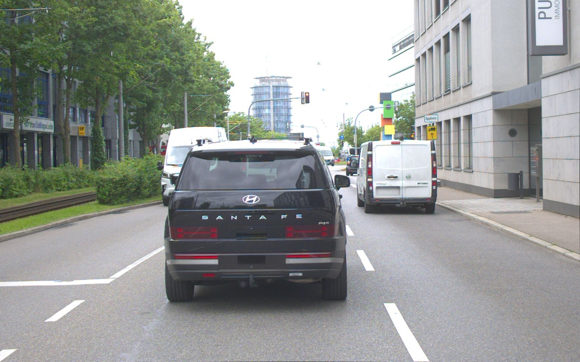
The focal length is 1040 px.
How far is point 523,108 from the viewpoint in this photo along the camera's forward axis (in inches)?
1181

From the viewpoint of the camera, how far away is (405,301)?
11.1 m

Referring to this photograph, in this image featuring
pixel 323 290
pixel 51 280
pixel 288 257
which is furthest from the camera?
pixel 51 280

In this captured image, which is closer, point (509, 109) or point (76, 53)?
point (509, 109)

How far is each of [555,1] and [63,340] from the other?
16.7m

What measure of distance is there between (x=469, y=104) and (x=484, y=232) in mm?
18744

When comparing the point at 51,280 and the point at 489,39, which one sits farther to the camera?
the point at 489,39

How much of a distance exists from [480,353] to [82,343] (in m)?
3.28

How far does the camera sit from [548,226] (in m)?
20.9

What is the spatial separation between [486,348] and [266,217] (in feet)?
7.86

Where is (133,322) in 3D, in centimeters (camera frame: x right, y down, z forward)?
(-146, 136, 980)

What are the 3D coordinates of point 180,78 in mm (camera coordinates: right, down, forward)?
(-7506, -6871, 72265)

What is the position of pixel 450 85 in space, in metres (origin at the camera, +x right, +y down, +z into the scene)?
(6.92, -3.87, 43.98)

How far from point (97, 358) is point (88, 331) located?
55.6 inches

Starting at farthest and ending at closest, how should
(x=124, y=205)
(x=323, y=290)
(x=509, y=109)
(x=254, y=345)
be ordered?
(x=124, y=205), (x=509, y=109), (x=323, y=290), (x=254, y=345)

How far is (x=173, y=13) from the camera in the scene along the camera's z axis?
66.5 m

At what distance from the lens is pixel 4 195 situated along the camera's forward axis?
36009 mm

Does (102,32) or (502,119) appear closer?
(502,119)

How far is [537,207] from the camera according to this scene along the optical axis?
27901 millimetres

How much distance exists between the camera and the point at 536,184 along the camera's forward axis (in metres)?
32.4

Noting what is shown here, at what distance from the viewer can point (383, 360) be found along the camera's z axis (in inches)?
307

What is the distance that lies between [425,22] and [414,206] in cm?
3005

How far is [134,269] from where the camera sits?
15.0 metres
